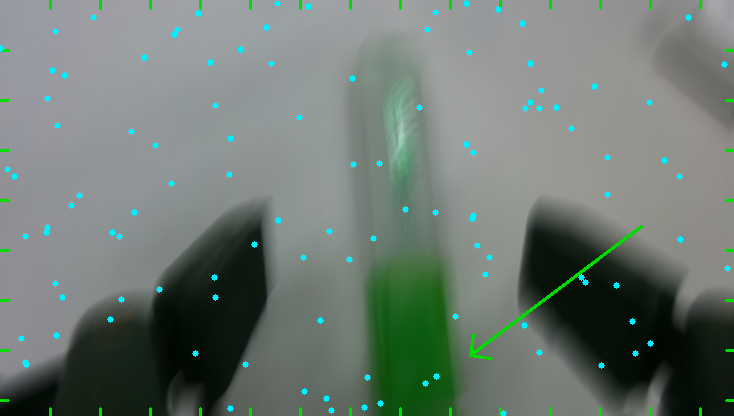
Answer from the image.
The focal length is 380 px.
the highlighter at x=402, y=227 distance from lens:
118 millimetres
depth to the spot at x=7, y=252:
112 millimetres
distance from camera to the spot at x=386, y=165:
124 millimetres
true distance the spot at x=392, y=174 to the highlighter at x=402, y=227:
18 millimetres
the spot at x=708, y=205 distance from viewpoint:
146 millimetres
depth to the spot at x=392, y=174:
123 millimetres
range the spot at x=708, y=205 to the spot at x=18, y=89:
257 millimetres
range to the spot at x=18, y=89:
128 millimetres
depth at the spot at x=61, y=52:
134 millimetres
